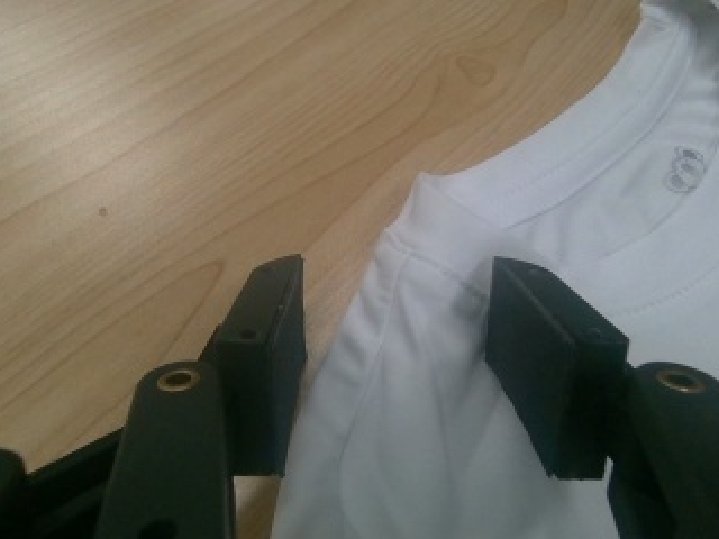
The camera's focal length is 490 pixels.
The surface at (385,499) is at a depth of 9.6 cm.
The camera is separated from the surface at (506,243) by 12.3 cm.
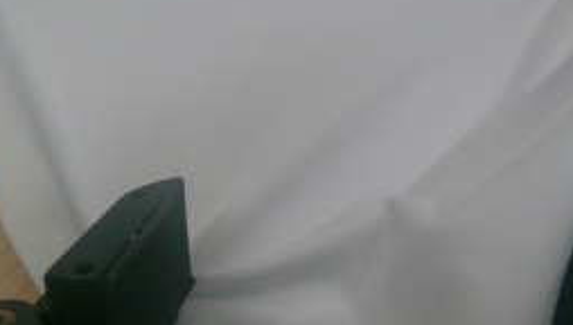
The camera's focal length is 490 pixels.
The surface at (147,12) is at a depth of 13.5 cm.
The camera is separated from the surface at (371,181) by 10.0 cm.
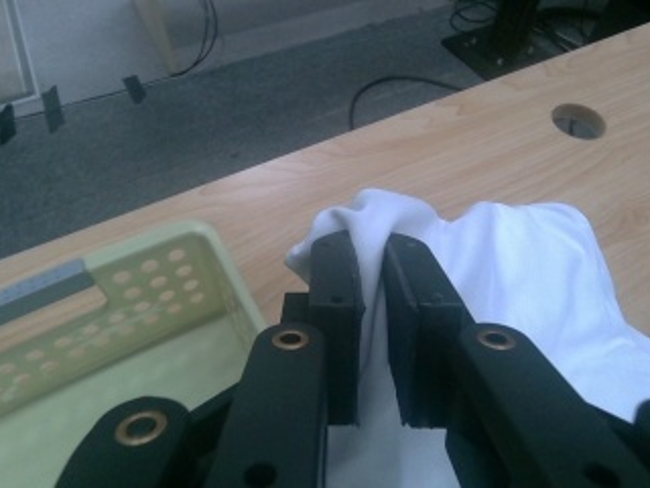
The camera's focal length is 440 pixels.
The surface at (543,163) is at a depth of 37.8 cm.
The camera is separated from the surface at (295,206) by 34.8 cm.
